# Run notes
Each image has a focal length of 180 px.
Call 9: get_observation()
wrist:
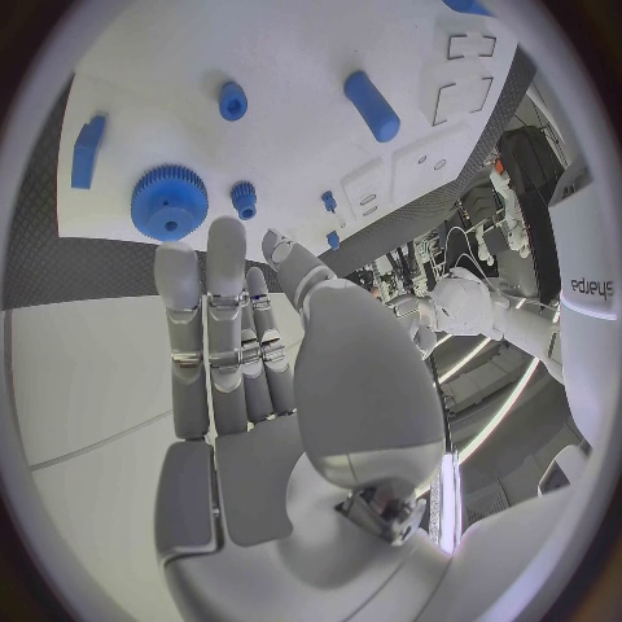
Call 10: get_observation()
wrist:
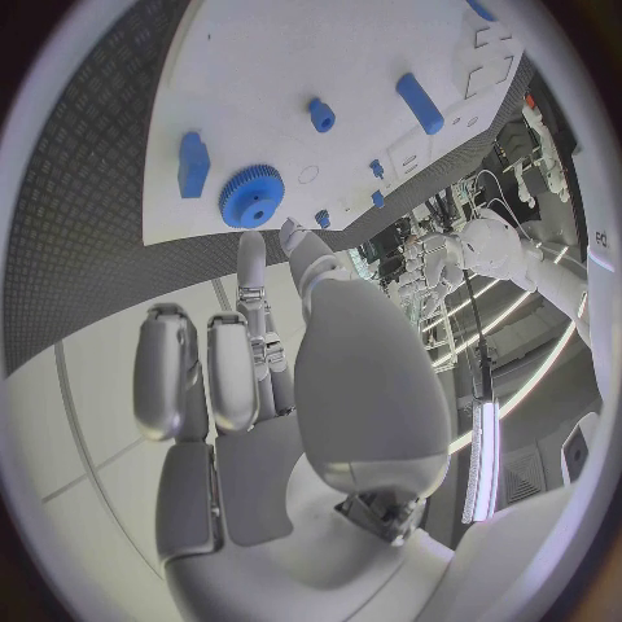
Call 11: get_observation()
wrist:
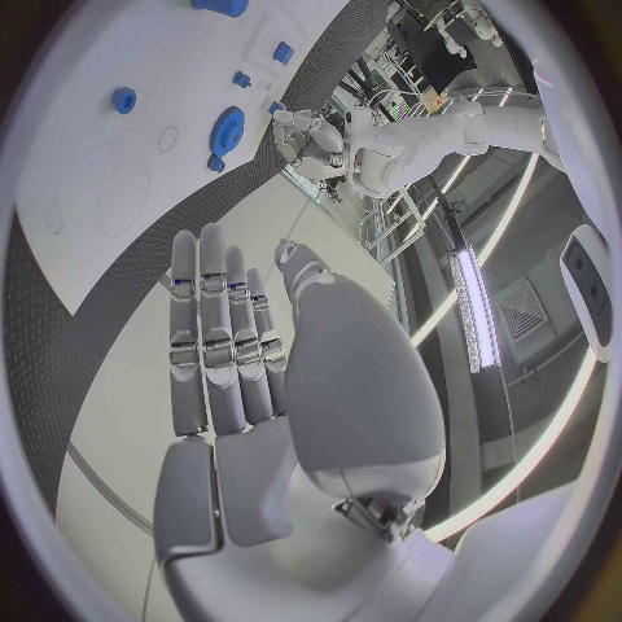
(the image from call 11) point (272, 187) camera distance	1.18 metres.
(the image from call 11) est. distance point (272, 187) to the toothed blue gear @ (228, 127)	1.16 metres.
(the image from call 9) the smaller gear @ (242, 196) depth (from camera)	0.13 metres.
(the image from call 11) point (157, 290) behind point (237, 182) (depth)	0.40 metres.
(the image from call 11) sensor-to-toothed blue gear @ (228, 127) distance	0.17 metres.
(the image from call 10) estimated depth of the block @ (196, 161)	0.06 metres.
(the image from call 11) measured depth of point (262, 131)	0.28 metres.
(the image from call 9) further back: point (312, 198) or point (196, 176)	Point (312, 198).
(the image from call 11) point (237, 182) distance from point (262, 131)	0.12 metres.
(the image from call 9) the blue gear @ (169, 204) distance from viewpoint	0.09 metres.
